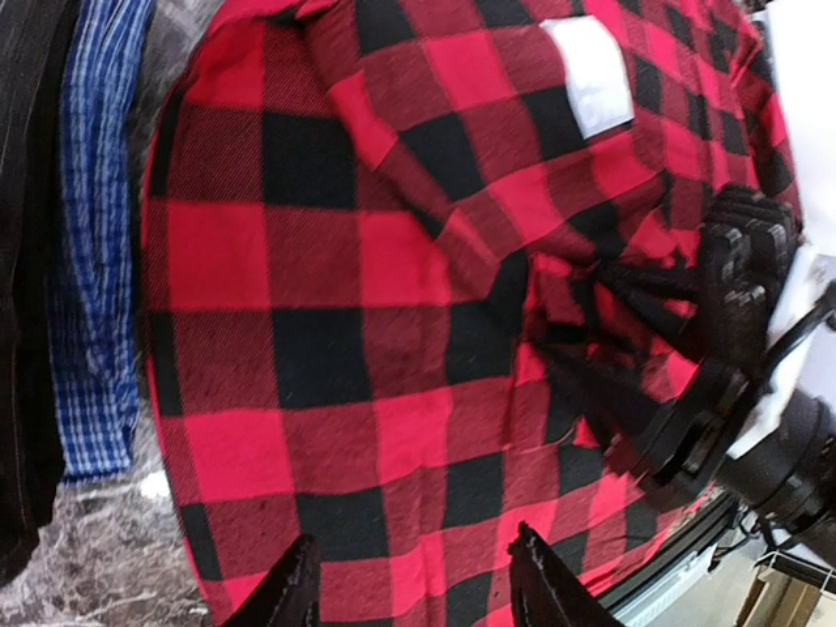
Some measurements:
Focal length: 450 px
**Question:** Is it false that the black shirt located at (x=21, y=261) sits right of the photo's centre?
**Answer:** Yes

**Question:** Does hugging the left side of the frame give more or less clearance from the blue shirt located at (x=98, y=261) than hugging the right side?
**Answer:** Less

